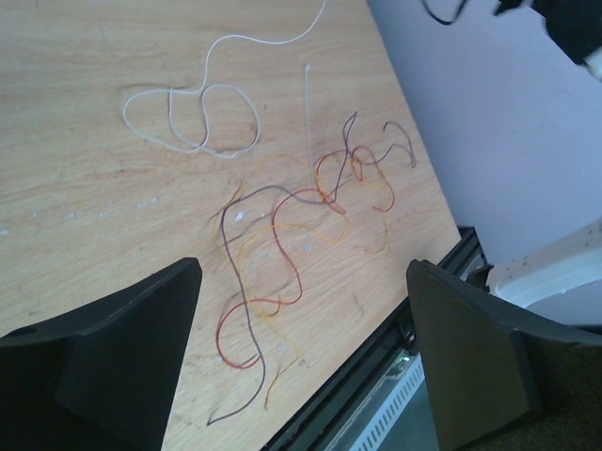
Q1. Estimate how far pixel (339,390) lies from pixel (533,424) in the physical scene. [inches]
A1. 18.5

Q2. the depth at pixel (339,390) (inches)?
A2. 19.7

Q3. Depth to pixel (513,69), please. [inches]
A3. 28.2

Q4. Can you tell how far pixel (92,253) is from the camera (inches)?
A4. 13.4

